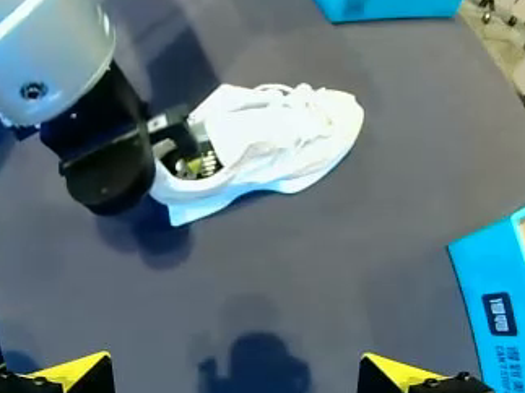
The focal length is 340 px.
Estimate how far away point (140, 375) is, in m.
0.385
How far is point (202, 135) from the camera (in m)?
0.366
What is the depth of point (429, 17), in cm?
49.9
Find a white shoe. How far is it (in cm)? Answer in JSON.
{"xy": [277, 137], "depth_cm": 36.3}
